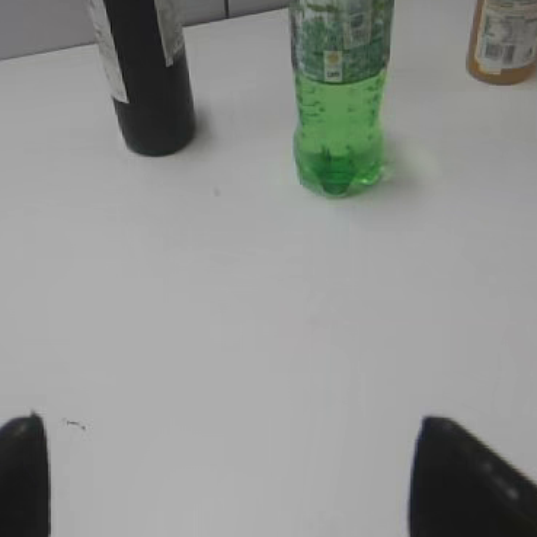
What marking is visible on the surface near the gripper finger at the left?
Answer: There is a short, thin, dark mark resembling a scribble or scratch.
Please find the distance between the sprite seen at (338, 82) and the gripper's fingertips.
Answer: 34.5 centimeters
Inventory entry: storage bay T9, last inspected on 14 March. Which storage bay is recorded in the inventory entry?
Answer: Storage bay T9
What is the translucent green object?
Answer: A plastic bottle containing liquid
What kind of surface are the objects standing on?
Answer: The objects are standing on a flat, plain white surface.
